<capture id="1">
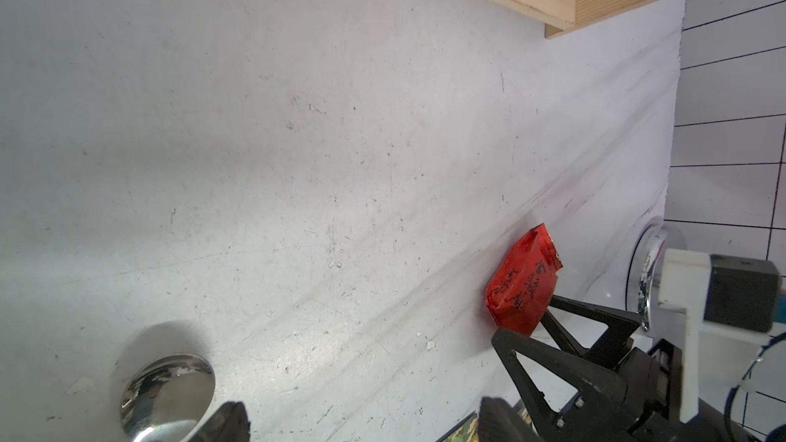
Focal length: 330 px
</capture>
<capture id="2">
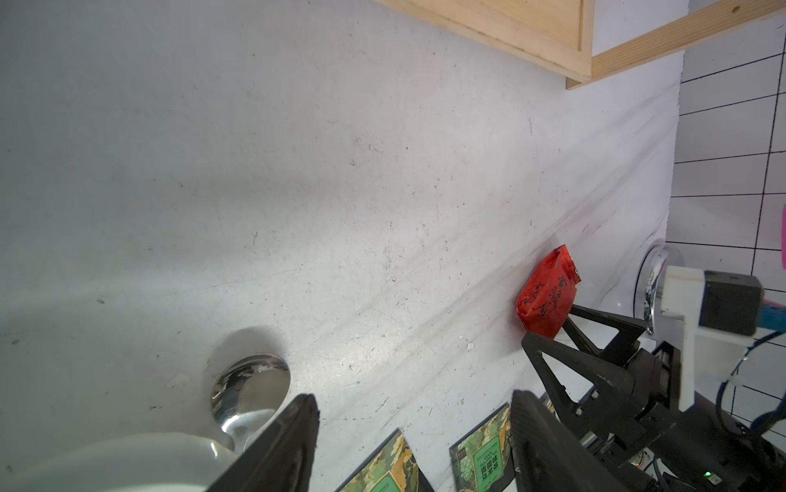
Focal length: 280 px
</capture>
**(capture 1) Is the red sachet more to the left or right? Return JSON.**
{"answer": "right"}

